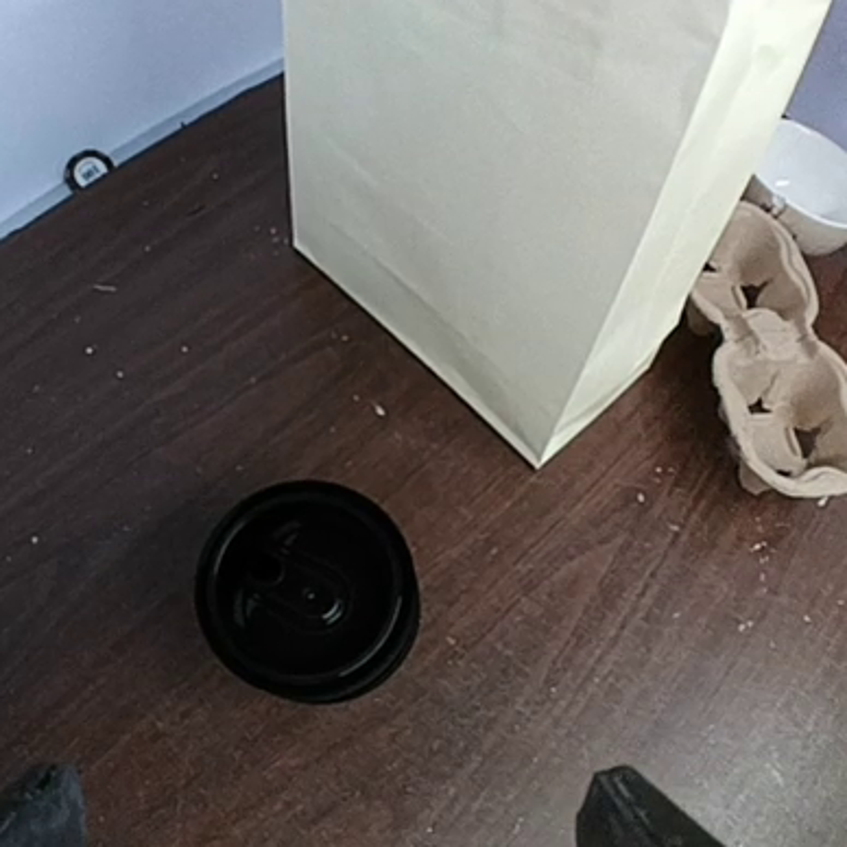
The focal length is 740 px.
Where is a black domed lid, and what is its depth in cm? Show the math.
Location: (308, 579)
Endpoints: (197, 592), (418, 592)
Size in pixels = 418 - 197 = 221 px
Physical size ~ 9.0 cm
Depth = focal length * physical size / size in pixels = 740 * 9.0 / 221 = 30.1 cm
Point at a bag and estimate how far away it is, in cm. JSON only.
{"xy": [540, 84], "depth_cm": 22.6}
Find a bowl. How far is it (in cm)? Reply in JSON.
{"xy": [813, 186], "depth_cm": 45.5}
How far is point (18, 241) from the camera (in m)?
0.48
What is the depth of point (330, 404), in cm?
40.7
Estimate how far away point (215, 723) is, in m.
0.32
